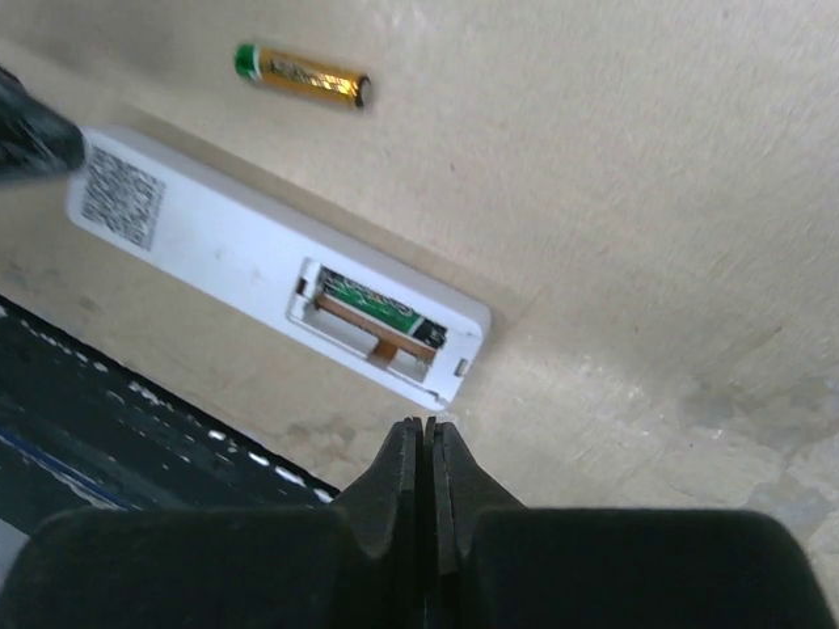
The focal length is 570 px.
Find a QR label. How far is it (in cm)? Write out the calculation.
Pixel: (123, 193)
Edge pixels: (88, 181), (157, 217)
Span in pixels = √((157 - 88)² + (217 - 181)²) = 78 px
Real span ≈ 2.7 cm
Depth = focal length × real span / span in pixels = 570 × 2.7 / 78 = 19.7 cm
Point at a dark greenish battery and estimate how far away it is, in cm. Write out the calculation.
Pixel: (383, 308)
Edge pixels: (323, 279), (445, 340)
Span in pixels = √((445 - 323)² + (340 - 279)²) = 136 px
Real span ≈ 4.3 cm
Depth = focal length × real span / span in pixels = 570 × 4.3 / 136 = 18.0 cm
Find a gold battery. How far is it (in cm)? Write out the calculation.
Pixel: (317, 79)
Edge pixels: (234, 58), (369, 93)
Span in pixels = √((369 - 234)² + (93 - 58)²) = 139 px
Real span ≈ 4.4 cm
Depth = focal length × real span / span in pixels = 570 × 4.4 / 139 = 18.0 cm
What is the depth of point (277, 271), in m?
0.18
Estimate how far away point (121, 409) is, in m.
0.24
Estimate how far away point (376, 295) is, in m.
0.18
